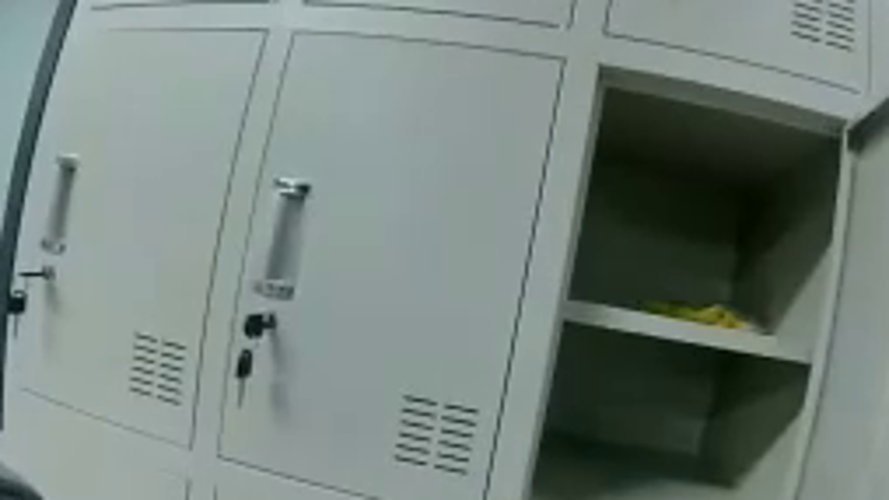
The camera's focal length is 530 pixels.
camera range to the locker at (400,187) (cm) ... 45.7
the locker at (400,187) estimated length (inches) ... 16.4
